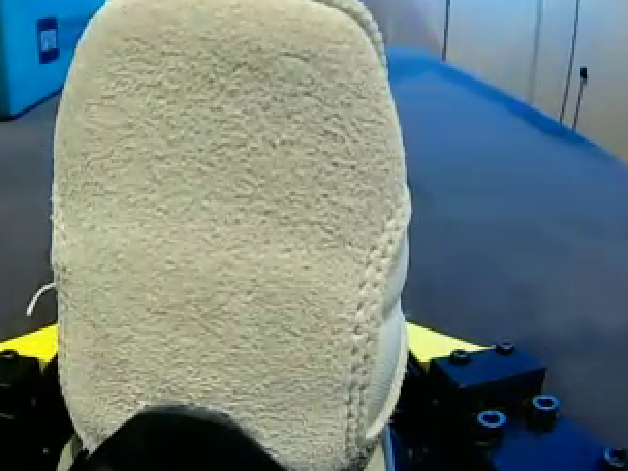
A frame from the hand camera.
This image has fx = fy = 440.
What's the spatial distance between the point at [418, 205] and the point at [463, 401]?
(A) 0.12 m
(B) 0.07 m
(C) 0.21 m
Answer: (C)
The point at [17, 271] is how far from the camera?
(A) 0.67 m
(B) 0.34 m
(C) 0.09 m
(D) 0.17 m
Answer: (D)
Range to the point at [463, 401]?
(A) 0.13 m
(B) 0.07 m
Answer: (B)
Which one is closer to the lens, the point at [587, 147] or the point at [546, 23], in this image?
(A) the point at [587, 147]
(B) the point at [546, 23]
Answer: (A)
